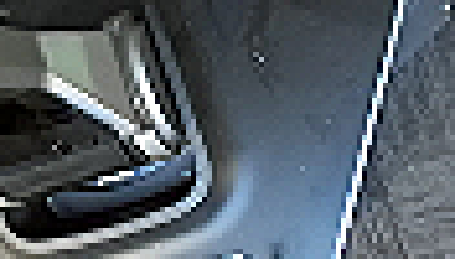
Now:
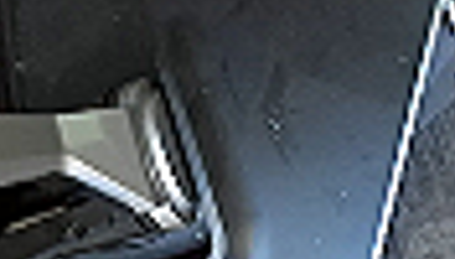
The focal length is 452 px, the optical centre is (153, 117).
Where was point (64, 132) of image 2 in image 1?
[46, 50]
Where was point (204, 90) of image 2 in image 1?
[188, 23]
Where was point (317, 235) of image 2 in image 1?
[300, 162]
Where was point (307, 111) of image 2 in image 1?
[290, 41]
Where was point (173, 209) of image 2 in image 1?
[157, 135]
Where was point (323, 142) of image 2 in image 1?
[305, 71]
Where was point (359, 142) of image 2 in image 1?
[341, 70]
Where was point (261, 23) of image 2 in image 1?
out of view
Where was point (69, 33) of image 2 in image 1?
out of view
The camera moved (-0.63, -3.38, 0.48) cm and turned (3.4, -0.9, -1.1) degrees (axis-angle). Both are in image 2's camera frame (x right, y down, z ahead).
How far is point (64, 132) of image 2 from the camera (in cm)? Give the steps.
Match in image 1: (46, 50)
Lens distortion: small
With the camera's turn undone = (46, 50) rotated by (-3.4, 0.9, 1.1) degrees = (55, 75)
Shift in y = 75 - 132 = -57 px
Pixels from centre = 75 - 117 = -42 px
Depth = (focal length * move down - pixels from centre * move ahead) / shift = (452 * (-3.38) - (-42) * 0.48) / (-57) = (-1527.76 - (-20.16)) / (-57) = -1507.6 / (-57) = 26.4 cm
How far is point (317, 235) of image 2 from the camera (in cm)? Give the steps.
Match in image 1: (300, 162)
Lens distortion: small
With the camera's turn undone = (300, 162) rotated by (-3.4, 0.9, 1.1) degrees = (308, 193)
Shift in y = 193 - 235 = -42 px
Pixels from centre = 193 - 117 = 76 px
Depth = (focal length * move down - pixels from centre * move ahead) / shift = (452 * (-3.38) - 76 * 0.48) / (-42) = (-1527.76 - 36.48) / (-42) = -1564.24 / (-42) = 37.2 cm
